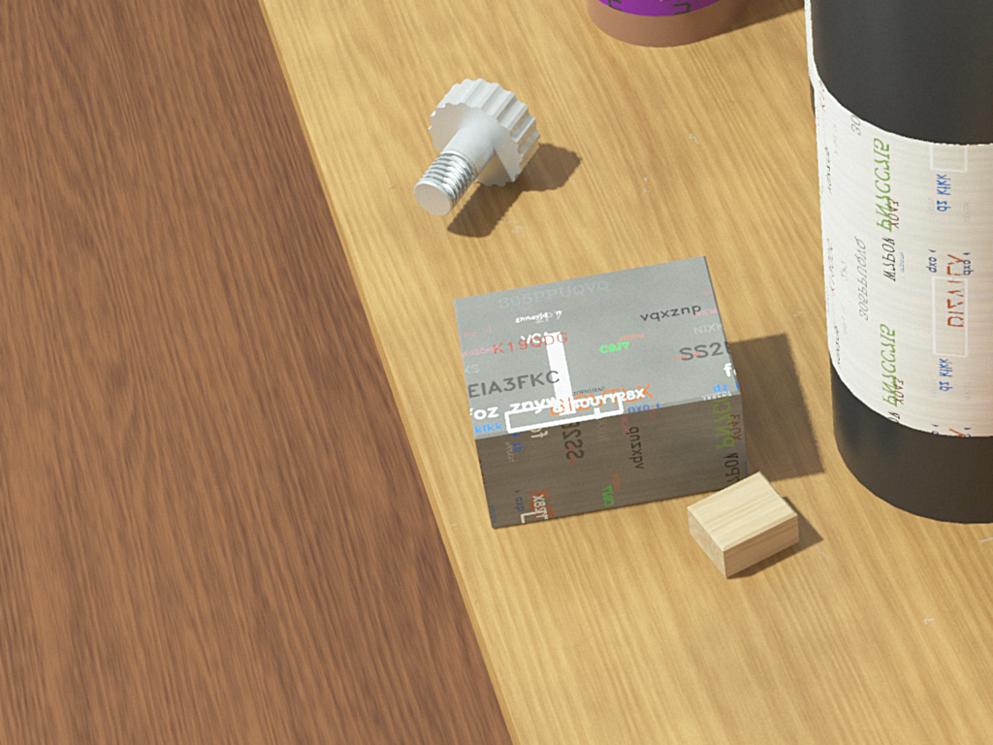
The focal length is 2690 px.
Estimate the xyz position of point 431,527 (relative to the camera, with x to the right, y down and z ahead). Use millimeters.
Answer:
(-48, 113, 1955)

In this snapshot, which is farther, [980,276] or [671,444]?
[671,444]

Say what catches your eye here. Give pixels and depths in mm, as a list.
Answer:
- box [601,392]: 833 mm

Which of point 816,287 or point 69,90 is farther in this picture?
point 69,90

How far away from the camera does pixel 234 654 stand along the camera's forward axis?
1.895 meters

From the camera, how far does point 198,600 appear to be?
1934 mm

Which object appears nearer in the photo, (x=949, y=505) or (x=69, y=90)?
(x=949, y=505)

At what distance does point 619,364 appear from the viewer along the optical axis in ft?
2.759

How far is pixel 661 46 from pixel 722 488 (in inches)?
8.95

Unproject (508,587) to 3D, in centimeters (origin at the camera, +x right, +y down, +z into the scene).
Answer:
(0.4, 6.7, 83.9)

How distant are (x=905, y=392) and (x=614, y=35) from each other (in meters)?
0.270

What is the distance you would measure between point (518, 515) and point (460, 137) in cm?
16.4

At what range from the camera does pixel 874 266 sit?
0.773 metres

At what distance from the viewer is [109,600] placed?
194.5 centimetres

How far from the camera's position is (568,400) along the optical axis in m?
0.833

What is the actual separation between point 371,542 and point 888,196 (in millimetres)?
1232

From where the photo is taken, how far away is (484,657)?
2.790 feet

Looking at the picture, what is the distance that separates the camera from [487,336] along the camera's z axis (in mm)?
857
